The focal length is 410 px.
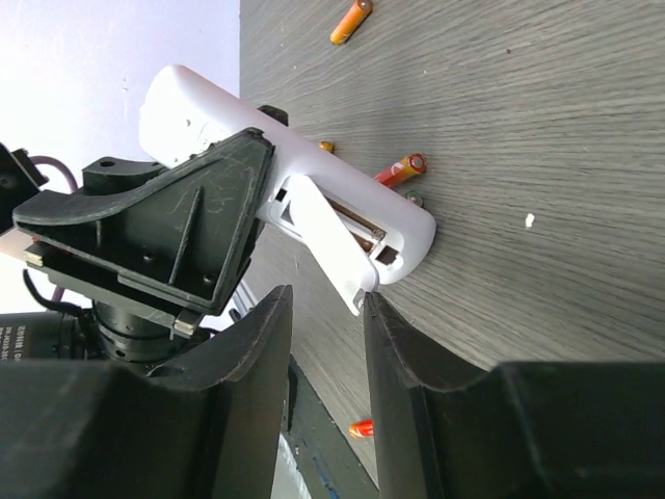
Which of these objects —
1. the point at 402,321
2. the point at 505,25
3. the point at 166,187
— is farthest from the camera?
the point at 166,187

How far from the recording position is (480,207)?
16.7 centimetres

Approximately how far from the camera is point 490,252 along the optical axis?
0.16 m

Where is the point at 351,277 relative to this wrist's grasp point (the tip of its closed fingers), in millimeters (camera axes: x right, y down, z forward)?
(9, -8, 4)

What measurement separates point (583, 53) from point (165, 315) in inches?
7.67

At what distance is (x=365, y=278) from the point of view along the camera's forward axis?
5.90 inches

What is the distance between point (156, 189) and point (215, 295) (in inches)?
2.07

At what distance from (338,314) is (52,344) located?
0.594 feet

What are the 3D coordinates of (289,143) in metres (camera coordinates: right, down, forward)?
(-0.019, -0.045, 0.173)

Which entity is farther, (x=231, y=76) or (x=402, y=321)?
(x=231, y=76)

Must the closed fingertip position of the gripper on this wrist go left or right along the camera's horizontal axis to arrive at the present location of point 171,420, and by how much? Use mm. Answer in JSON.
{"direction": "left", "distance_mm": 17}

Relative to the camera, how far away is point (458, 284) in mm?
181

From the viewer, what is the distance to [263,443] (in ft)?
0.30

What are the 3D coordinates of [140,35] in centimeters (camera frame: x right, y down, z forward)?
(-29.8, -32.8, 62.0)

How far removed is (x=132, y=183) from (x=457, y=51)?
0.567 ft

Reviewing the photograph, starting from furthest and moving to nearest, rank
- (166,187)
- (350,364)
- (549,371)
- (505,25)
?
1. (350,364)
2. (166,187)
3. (505,25)
4. (549,371)

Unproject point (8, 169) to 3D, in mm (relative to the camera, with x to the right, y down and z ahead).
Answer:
(-173, -42, 214)

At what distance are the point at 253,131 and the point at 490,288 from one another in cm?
11.3

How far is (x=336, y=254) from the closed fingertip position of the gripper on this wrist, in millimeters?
20

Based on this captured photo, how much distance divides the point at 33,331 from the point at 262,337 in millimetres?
199

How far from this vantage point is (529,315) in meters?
0.15

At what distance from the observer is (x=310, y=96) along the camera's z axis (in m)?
0.34

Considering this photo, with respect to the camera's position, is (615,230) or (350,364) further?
(350,364)

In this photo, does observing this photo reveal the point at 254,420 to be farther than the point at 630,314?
No

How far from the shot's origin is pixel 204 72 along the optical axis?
66.6 centimetres

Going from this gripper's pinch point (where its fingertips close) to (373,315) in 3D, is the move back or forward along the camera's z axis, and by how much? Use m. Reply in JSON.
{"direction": "back", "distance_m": 0.033}

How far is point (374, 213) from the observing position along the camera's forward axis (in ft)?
0.59
